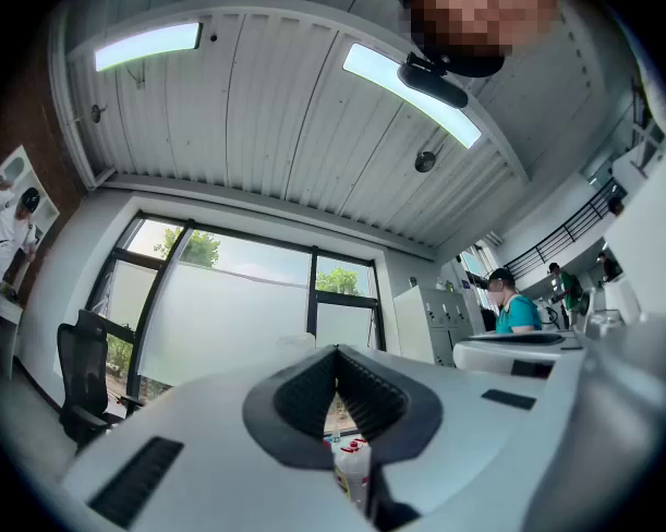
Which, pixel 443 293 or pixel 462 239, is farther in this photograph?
pixel 462 239

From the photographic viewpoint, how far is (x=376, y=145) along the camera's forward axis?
4.324 ft

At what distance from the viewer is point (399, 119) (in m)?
1.087

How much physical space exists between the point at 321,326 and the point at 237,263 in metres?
1.203

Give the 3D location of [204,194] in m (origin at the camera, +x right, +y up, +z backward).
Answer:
(-1.471, 0.811, -1.504)

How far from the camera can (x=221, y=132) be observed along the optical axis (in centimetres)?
111.4

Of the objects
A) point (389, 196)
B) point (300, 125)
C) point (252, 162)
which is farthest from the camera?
point (389, 196)

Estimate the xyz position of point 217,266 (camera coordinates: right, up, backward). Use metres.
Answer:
(-1.312, -0.011, -1.646)

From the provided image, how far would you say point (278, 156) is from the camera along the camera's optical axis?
1.406m

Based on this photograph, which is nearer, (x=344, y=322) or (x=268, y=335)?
(x=268, y=335)

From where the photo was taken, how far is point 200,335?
50.17 inches

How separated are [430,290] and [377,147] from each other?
1.519m

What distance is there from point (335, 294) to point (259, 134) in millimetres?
1857

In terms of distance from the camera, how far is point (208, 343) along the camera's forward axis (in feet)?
4.172

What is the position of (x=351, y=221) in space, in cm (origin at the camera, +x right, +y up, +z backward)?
(24.5, 58.4, -211.6)

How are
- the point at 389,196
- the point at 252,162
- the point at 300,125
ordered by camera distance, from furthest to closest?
1. the point at 389,196
2. the point at 252,162
3. the point at 300,125

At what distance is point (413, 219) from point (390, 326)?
145.7 centimetres

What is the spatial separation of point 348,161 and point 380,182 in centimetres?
43.8

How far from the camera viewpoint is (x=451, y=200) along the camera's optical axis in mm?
1774

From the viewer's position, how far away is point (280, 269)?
6.272ft

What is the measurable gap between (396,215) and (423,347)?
1609mm

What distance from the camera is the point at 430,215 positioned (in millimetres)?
2021

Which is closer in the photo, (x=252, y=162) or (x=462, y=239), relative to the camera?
(x=252, y=162)
